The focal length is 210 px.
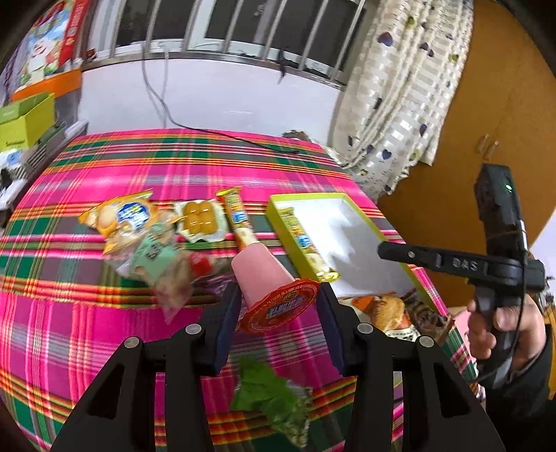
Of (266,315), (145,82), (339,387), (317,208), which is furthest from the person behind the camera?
(145,82)

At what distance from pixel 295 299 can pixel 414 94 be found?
94.4 centimetres

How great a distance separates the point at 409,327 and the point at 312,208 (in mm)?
238

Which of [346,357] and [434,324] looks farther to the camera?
[434,324]

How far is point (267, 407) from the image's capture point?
4.50 inches

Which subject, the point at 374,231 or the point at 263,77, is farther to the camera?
the point at 263,77

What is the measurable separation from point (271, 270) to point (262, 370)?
0.315 ft

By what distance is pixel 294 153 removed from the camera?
20.73 inches

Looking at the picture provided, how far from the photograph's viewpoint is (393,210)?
40.47 inches

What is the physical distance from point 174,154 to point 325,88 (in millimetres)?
639

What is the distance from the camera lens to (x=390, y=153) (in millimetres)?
804

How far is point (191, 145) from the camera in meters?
0.424

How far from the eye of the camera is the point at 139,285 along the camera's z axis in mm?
185

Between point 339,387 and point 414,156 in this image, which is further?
point 414,156

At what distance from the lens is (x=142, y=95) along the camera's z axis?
51.6 centimetres

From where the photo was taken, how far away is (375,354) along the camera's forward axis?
0.061m

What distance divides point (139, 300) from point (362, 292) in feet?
0.858

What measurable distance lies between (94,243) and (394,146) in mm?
1029

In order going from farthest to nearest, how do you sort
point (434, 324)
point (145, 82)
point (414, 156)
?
point (414, 156) → point (145, 82) → point (434, 324)

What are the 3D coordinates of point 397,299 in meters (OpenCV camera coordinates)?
(0.127, 0.069, 0.191)

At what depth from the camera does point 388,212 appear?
106.1 cm

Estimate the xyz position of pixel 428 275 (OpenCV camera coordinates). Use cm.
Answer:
(74.4, 20.3, 83.3)

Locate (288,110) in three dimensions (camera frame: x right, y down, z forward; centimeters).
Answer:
(4.9, -46.8, 71.9)
